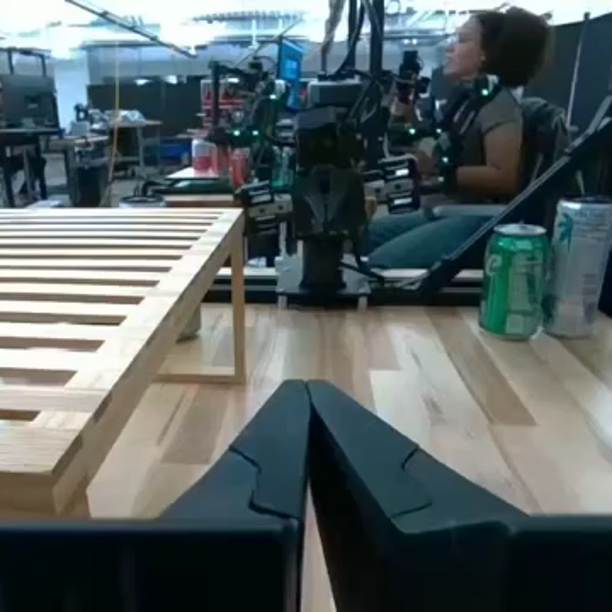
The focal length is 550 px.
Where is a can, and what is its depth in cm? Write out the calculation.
Position in the image: (514, 281)
Endpoints: (508, 338), (519, 224)
Size in the image = √((519 − 508)² + (338 − 224)²) = 115 px
Physical size ≈ 12.7 cm
Distance from the camera = focal length × physical size / size in the image = 550 × 12.7 / 115 = 60.7 cm
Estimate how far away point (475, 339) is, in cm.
63.2
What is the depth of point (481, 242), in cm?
71.2
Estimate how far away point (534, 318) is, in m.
0.615
